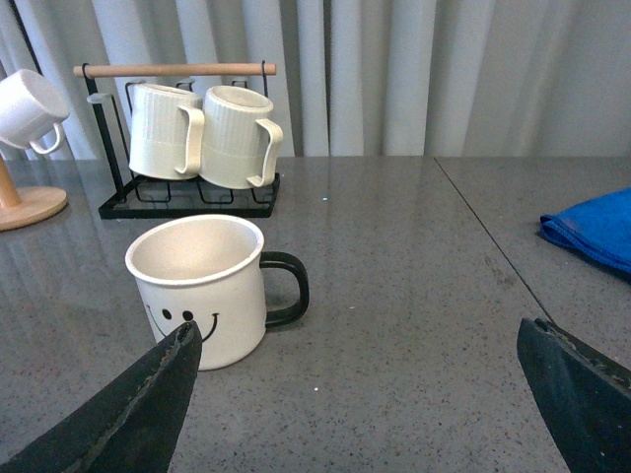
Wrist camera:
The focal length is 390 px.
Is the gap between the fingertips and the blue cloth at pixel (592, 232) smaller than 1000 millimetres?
Yes

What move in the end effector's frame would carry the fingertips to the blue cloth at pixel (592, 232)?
294 millimetres to the right, 135 millimetres down, 301 millimetres forward

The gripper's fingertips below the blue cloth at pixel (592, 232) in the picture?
Yes

